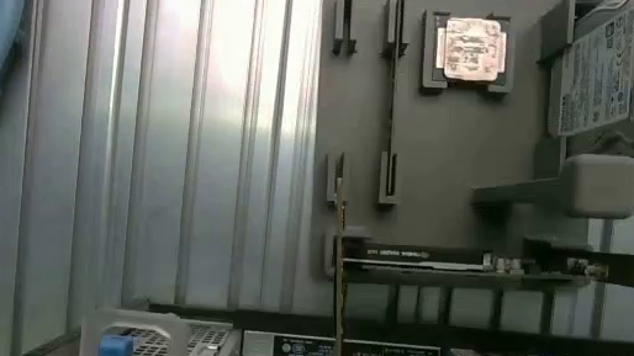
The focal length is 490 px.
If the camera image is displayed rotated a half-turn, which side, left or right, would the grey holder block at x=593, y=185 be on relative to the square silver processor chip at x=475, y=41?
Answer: left
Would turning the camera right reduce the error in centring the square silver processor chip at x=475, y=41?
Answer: yes
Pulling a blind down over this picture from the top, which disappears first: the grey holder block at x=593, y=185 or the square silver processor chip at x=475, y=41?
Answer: the square silver processor chip
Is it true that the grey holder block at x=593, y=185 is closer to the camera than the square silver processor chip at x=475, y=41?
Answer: yes
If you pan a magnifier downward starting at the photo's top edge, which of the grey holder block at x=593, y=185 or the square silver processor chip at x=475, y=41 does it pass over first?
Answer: the square silver processor chip
